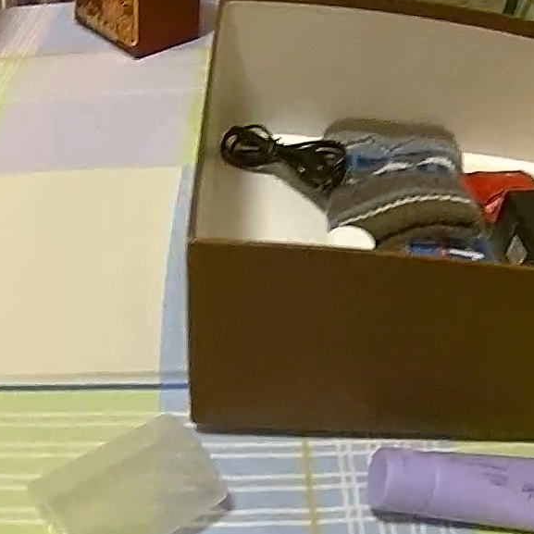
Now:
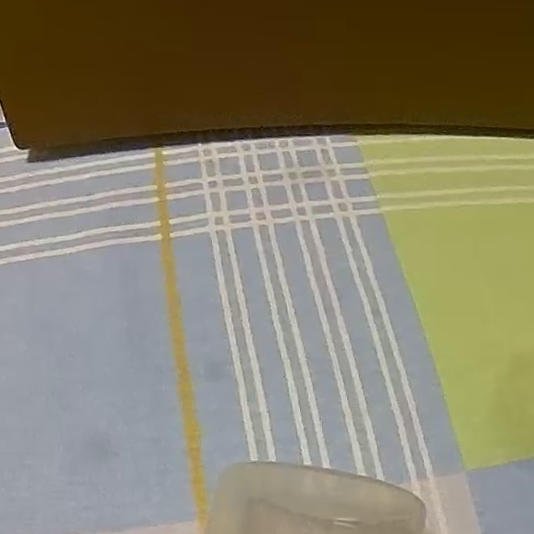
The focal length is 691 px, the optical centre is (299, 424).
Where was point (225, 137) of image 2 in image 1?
[357, 436]
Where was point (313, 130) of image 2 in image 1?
[424, 436]
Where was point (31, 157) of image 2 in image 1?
[198, 429]
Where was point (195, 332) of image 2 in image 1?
out of view
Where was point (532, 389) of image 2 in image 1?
out of view
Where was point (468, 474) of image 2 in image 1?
out of view
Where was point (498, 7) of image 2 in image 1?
out of view
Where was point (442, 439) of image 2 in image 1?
out of view
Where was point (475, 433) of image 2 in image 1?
out of view
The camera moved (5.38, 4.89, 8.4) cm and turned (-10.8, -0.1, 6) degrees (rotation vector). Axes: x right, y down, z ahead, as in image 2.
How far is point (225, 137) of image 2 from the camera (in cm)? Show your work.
Match in image 1: (357, 436)
Lens distortion: too large to triangulate
Depth ~ 24.5 cm
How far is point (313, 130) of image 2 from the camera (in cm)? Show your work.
Match in image 1: (424, 436)
Lens distortion: too large to triangulate
Depth ~ 24.9 cm
